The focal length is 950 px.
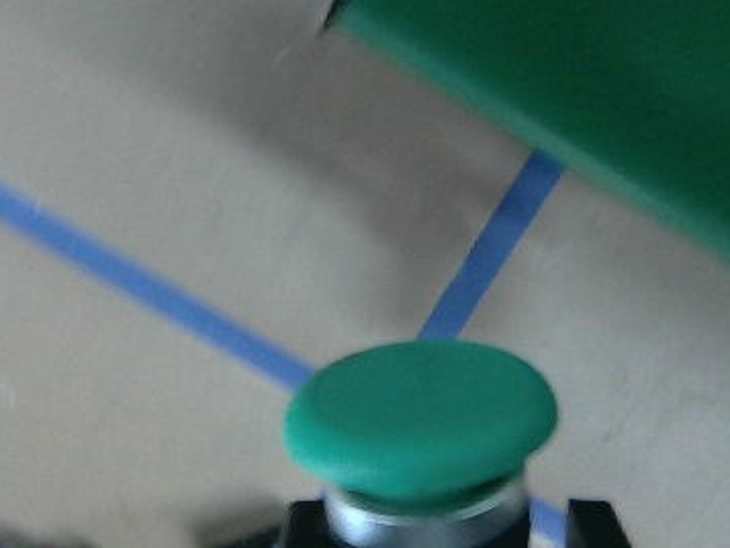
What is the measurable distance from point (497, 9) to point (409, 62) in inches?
0.80

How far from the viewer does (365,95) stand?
9.95 inches

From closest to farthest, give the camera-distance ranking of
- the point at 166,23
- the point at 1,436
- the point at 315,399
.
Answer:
the point at 315,399
the point at 166,23
the point at 1,436

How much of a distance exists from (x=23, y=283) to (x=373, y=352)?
15.7cm

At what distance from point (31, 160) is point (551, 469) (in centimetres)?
17.5

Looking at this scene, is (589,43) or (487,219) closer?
(589,43)

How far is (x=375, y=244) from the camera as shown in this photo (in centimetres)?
26.6

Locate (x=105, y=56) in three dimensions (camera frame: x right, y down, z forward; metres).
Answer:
(-0.071, -0.060, 0.258)

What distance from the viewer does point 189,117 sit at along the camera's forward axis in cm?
26.0

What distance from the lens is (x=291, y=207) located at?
10.44 inches

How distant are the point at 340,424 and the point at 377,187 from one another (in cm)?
12.5

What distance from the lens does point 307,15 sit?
0.812 ft

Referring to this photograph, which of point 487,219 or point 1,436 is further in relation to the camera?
point 1,436

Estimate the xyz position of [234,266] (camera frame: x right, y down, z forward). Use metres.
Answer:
(-0.037, -0.002, 0.273)

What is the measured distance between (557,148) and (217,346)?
0.441 feet

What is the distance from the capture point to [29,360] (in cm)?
29.0

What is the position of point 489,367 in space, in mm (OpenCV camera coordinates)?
(20, 15, 155)

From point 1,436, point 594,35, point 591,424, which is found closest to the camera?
point 594,35

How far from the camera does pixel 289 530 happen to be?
0.148 metres

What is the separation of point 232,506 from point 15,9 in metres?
0.159

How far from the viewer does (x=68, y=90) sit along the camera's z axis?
262 mm

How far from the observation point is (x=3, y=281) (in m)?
0.283

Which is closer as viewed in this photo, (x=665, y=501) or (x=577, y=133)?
(x=577, y=133)
